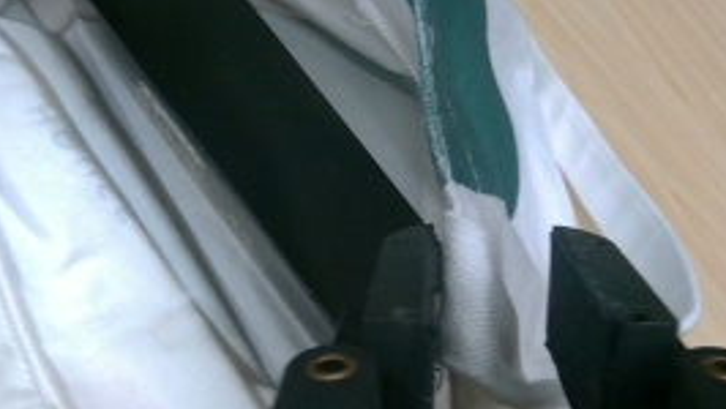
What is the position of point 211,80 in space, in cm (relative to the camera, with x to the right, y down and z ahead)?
(-5.1, -4.3, 21.6)

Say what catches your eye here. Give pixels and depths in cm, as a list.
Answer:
- white hem [478, 306]: 9.9 cm
- black box [233, 132]: 20.9 cm

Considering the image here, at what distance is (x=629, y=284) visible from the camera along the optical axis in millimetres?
79

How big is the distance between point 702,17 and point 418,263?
371 mm

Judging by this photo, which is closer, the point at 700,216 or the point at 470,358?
the point at 470,358

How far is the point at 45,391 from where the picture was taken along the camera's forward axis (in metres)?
0.187

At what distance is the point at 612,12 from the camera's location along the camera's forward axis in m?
0.351

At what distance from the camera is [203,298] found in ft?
0.738

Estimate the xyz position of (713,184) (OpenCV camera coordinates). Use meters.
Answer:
(0.197, -0.012, 0.312)

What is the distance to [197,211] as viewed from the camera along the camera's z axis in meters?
0.252

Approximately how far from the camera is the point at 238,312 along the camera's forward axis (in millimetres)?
235

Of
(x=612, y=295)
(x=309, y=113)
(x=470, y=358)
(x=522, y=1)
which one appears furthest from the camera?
(x=522, y=1)

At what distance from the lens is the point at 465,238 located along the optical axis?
0.102 meters

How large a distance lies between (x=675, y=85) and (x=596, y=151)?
9.0 centimetres

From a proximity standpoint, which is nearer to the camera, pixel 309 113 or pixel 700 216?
pixel 309 113

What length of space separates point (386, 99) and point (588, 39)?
0.448 ft

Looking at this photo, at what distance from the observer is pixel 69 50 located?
265 mm

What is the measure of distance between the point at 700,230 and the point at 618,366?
27.1 cm
